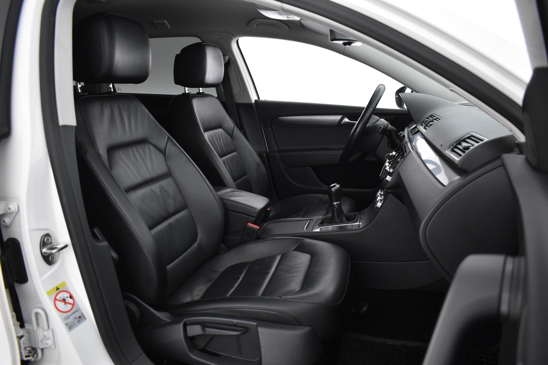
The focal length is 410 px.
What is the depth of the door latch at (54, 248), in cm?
92.3
